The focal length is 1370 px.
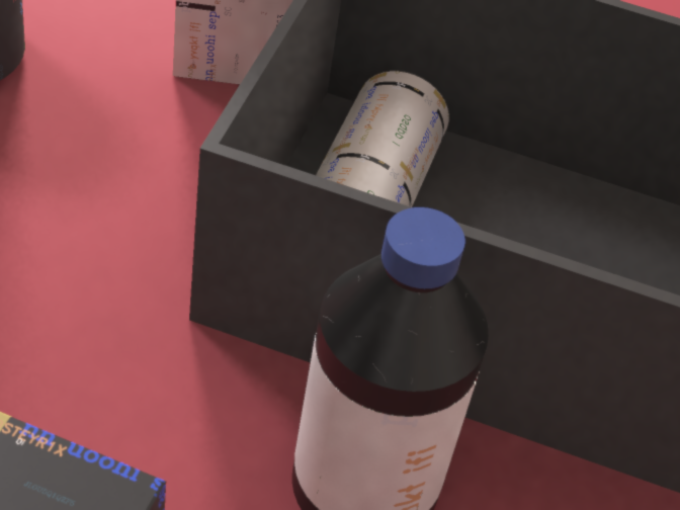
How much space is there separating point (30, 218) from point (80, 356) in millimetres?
98

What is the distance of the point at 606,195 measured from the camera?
0.788 m

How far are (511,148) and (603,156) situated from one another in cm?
5.4

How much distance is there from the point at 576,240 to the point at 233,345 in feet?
0.676

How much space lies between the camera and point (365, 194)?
598 mm

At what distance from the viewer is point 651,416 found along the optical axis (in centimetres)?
62.8

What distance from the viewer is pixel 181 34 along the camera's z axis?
31.23 inches

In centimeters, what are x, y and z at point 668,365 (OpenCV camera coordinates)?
(14.4, 4.8, 60.2)

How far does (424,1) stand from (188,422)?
0.268 m

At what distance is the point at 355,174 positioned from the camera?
0.699m

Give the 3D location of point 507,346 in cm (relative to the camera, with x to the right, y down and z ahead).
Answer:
(7.7, 4.2, 62.8)

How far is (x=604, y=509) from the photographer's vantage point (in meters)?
0.647

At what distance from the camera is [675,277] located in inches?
29.57

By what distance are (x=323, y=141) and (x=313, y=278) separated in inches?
6.65

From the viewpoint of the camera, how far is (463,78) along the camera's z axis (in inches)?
30.65

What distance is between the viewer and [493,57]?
2.499 ft

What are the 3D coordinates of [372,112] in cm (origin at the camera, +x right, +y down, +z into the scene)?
(1.8, -7.6, 73.5)
